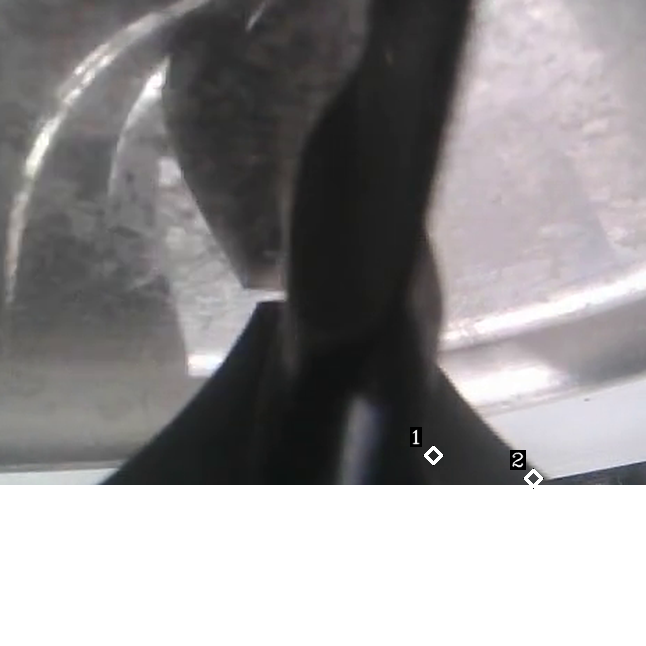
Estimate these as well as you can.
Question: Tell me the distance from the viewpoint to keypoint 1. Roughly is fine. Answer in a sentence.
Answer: Keypoint 1 sits about 75 millimeters away.

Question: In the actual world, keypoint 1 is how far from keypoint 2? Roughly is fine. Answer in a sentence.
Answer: It comes to 10 millimeters.

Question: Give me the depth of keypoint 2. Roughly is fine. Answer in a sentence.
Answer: Keypoint 2 sits about 72 millimeters away.

